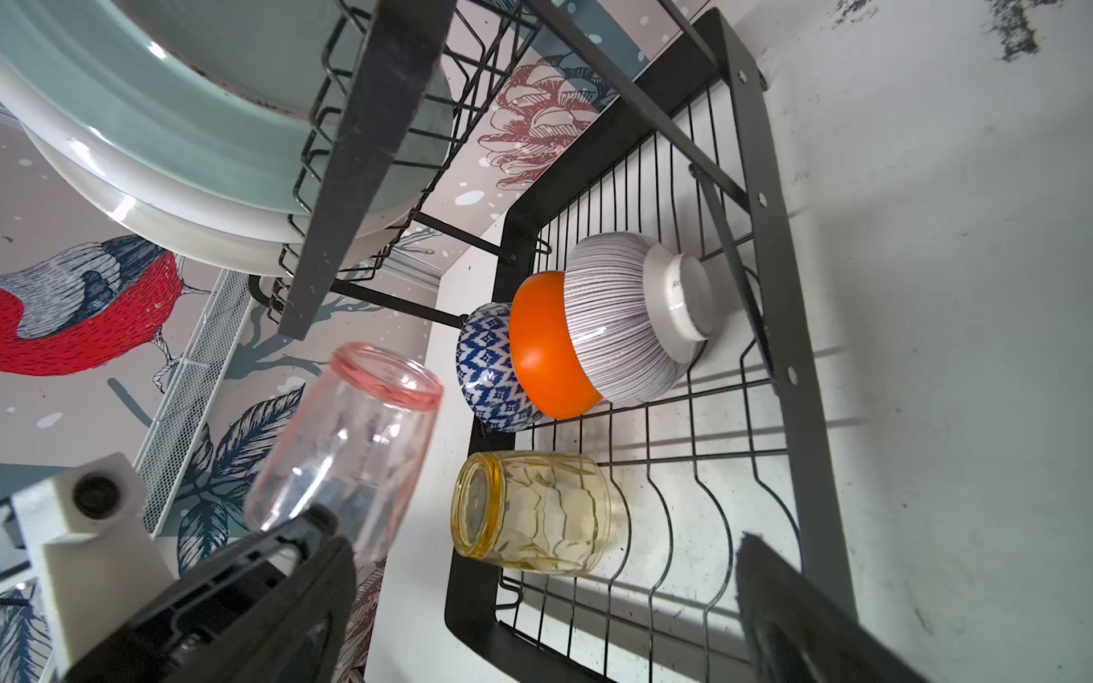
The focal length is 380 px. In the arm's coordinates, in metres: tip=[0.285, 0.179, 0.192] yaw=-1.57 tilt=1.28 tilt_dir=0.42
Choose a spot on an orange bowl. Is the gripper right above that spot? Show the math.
Orange bowl: at (563, 394)
Where the gripper would land: (838, 577)
Error right in the picture ~ -0.103 m
Error up in the picture ~ 0.108 m
Picture right, in the arm's axes = (cos(yaw), sin(yaw)) = (cos(-1.57), sin(-1.57)) = (0.001, -1.000)
Picture up, in the arm's axes = (-sin(yaw), cos(yaw)) = (1.000, 0.001)
Move = error right * picture right + error up * picture up = -0.103 * (0.001, -1.000) + 0.108 * (1.000, 0.001) = (0.108, 0.103) m
New position = tip + move = (0.285, 0.179) + (0.108, 0.103) = (0.393, 0.282) m
Distance to move = sqrt(0.108**2 + 0.103**2) = 0.149 m
Lined up (within 0.02 m)? 0.149 >= 0.02, so no
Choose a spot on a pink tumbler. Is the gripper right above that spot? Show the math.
Pink tumbler: at (347, 456)
Where the gripper would land: (838, 577)
Error right in the picture ~ -0.125 m
Error up in the picture ~ 0.050 m
Picture right, in the arm's axes = (cos(yaw), sin(yaw)) = (cos(-1.57), sin(-1.57)) = (0.001, -1.000)
Picture up, in the arm's axes = (-sin(yaw), cos(yaw)) = (1.000, 0.001)
Move = error right * picture right + error up * picture up = -0.125 * (0.001, -1.000) + 0.050 * (1.000, 0.001) = (0.050, 0.125) m
New position = tip + move = (0.285, 0.179) + (0.050, 0.125) = (0.335, 0.304) m
Distance to move = sqrt(0.050**2 + 0.125**2) = 0.135 m
Lined up (within 0.02 m)? 0.135 >= 0.02, so no
